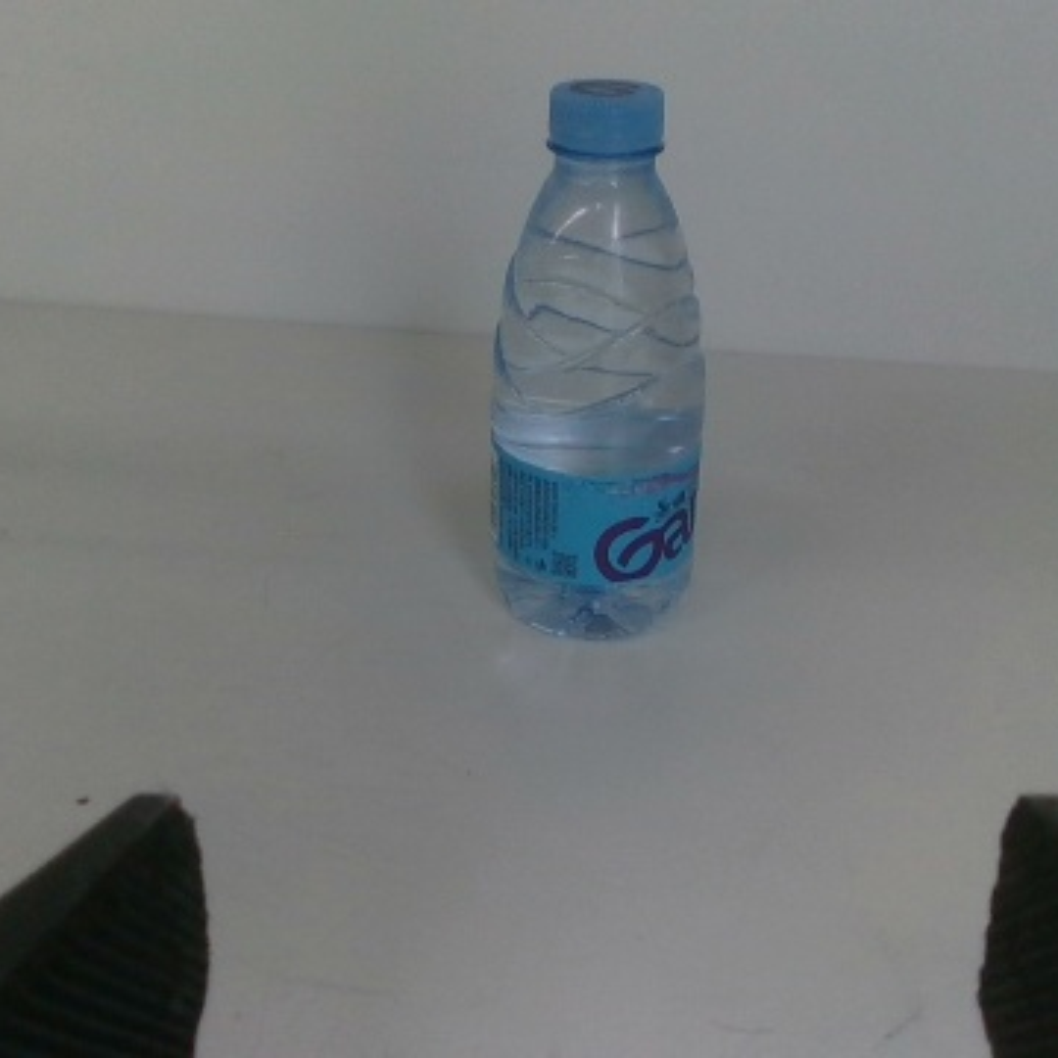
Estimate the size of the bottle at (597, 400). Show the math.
Real size ≈ 16.6 cm
Endpoints: (587, 636), (612, 81)
Apparent size = sqrt((612 - 587)^2 + (636 - 81)^2) = 556 px
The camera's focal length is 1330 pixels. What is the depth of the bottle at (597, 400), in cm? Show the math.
Distance from the camera = focal length * real size / apparent size = 1330 * 16.6 / 556 = 39.7 cm
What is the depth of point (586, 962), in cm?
31.4
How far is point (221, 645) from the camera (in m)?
0.420
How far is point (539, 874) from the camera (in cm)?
33.8
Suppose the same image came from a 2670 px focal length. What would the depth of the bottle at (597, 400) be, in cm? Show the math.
Distance from the camera = focal length * real size / apparent size = 2670 * 16.6 / 556 = 79.7 cm
